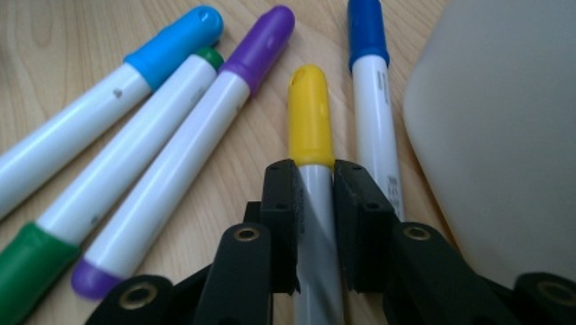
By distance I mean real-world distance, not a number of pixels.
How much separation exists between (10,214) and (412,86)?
0.501 feet

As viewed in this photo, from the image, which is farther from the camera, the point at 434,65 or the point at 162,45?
the point at 162,45

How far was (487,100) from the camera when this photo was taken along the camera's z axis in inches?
3.01

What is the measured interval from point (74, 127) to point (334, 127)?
99 millimetres

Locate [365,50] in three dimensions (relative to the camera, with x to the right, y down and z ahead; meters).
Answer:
(0.033, -0.048, 0.129)

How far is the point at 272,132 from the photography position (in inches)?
4.96

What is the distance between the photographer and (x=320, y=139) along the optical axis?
0.303 ft

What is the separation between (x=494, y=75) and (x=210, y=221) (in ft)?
0.315

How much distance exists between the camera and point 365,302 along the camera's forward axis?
3.94 inches

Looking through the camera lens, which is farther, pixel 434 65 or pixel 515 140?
pixel 434 65

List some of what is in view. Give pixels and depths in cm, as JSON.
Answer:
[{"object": "purple marker", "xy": [201, 149], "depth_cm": 10.7}, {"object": "yellow-capped marker", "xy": [310, 115], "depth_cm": 10.9}]

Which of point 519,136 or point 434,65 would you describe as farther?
point 434,65

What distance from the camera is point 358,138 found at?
0.118 meters

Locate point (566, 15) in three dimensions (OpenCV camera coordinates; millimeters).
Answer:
(50, -26, 54)

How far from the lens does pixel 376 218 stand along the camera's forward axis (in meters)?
0.069

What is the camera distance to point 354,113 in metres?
0.132

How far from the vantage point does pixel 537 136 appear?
0.065m

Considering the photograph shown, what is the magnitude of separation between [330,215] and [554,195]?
1.99 inches
